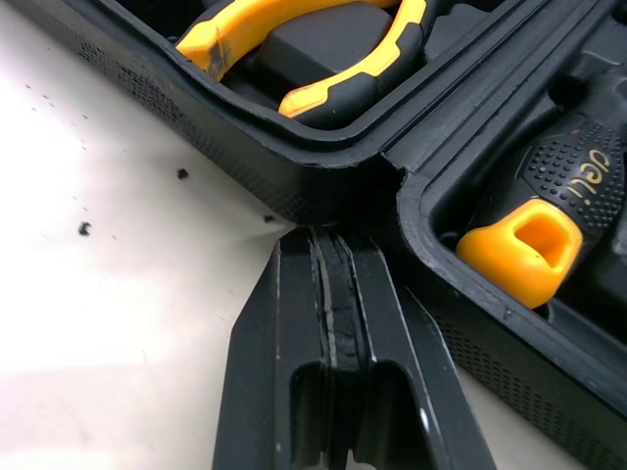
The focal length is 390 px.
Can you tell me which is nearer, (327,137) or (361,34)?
(327,137)

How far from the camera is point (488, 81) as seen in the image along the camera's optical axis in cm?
9.3

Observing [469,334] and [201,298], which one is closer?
[469,334]

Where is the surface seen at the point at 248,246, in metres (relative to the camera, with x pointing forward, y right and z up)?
(0.101, -0.017, -0.003)

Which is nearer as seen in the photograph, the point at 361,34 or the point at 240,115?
the point at 240,115

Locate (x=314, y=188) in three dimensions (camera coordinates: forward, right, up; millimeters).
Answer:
(76, 0, 9)

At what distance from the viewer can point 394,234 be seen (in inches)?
2.80

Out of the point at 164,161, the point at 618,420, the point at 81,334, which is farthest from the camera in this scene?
the point at 164,161

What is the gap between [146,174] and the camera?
0.354 feet

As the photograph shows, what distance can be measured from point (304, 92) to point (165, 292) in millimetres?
58

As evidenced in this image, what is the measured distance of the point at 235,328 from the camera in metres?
0.064

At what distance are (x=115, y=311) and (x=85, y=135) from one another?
57 mm

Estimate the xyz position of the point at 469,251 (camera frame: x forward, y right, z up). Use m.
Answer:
(0.085, 0.035, -0.004)

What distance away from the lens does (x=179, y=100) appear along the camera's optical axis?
0.280 ft

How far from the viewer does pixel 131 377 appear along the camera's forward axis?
0.082 meters

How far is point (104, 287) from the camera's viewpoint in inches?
3.60

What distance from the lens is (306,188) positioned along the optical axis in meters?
0.077

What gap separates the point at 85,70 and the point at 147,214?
0.060 metres

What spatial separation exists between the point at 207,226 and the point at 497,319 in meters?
0.073

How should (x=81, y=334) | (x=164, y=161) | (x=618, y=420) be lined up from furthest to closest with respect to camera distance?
1. (x=164, y=161)
2. (x=81, y=334)
3. (x=618, y=420)

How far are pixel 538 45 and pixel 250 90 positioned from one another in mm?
81

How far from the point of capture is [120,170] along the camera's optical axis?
0.108 metres
